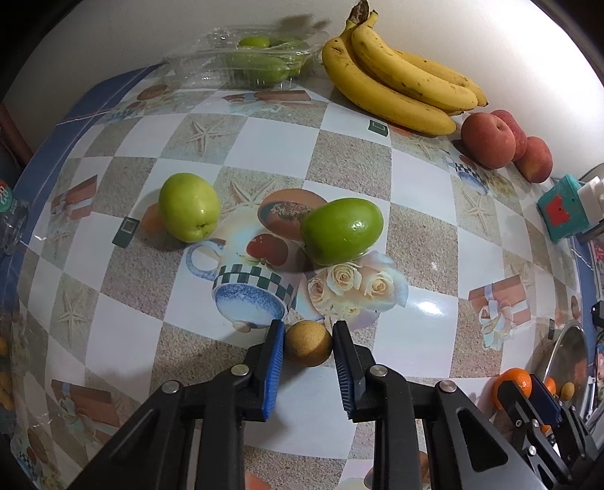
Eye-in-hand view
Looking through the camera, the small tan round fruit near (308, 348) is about 11 cm away.
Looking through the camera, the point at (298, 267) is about 14 cm away.
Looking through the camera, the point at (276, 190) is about 16 cm away.
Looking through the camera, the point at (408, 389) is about 6 cm away.
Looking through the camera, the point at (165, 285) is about 13 cm away.
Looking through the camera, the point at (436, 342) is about 14 cm away.
